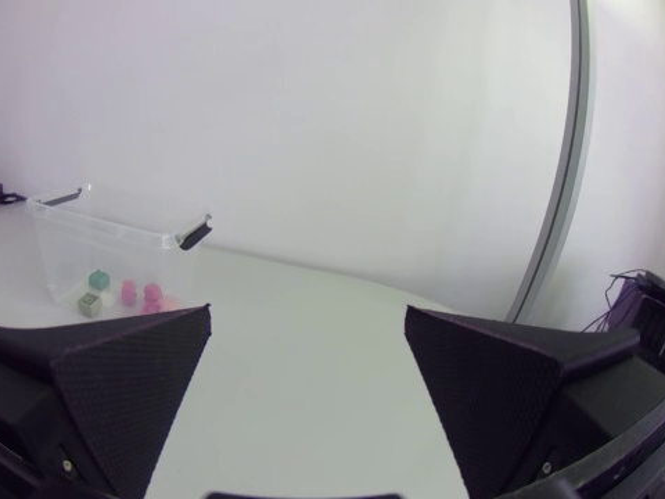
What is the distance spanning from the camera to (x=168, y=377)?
69mm

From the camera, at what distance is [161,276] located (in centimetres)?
35.2

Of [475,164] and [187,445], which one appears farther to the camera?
[475,164]

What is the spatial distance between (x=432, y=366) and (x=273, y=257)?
0.758 metres

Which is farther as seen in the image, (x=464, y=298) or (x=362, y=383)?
(x=464, y=298)

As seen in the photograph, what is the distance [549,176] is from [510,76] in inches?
12.76

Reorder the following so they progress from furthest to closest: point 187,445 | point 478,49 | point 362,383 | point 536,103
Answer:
point 536,103 → point 478,49 → point 362,383 → point 187,445

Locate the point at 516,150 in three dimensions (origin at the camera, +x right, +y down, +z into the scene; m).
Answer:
(0.529, -0.273, 0.759)

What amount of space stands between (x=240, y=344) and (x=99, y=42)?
92.2 centimetres

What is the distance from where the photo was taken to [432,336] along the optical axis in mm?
87

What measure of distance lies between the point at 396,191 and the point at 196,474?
727 mm

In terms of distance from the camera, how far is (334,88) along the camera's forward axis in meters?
0.688

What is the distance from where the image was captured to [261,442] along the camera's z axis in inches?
11.76

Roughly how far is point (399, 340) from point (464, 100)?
2.021 ft

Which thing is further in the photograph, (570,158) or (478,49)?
(478,49)

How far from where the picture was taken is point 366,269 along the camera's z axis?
2.781ft

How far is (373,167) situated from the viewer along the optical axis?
759mm

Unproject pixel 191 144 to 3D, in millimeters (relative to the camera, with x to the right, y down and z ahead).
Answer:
(-354, -264, 710)

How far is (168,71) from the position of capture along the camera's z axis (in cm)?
63.8

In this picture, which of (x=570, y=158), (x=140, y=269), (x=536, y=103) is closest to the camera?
(x=140, y=269)

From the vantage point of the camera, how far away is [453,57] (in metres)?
0.670

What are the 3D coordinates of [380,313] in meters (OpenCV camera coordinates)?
(0.103, 0.138, 0.660)

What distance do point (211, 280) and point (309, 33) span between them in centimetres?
62.5
